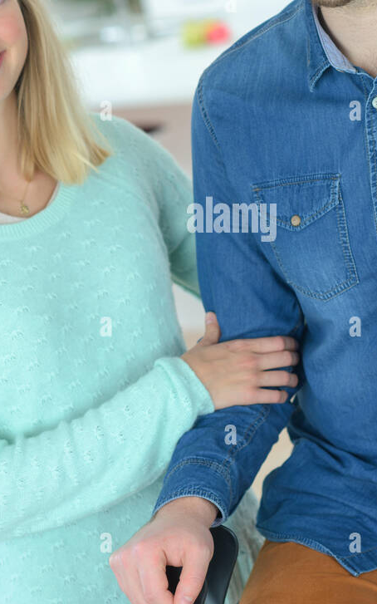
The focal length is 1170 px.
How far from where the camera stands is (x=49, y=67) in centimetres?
158

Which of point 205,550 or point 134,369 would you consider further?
point 134,369

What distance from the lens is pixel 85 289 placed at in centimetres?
150

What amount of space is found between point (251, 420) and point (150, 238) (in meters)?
0.29

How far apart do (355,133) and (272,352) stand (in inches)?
11.6

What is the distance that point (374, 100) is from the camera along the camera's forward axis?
136 centimetres

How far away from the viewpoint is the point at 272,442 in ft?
4.92

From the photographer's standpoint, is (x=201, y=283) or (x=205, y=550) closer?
(x=205, y=550)

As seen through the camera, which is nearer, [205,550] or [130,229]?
[205,550]

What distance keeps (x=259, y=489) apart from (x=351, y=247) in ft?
5.78

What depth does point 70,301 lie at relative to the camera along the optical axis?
149cm

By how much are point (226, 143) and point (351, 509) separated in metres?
0.48

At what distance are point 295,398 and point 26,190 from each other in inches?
17.9

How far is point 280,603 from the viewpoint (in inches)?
53.4

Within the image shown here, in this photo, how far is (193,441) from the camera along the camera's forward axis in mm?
1411

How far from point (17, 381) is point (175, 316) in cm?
28

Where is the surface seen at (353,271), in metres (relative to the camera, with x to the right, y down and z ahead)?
(0.20, -0.04, 1.40)

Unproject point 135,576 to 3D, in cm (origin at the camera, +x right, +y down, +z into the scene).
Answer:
(-6, 30, 128)

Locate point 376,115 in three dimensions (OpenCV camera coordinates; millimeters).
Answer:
(221, -219, 1363)

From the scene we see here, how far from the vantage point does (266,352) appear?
1469 millimetres

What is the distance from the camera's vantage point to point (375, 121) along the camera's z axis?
136 centimetres
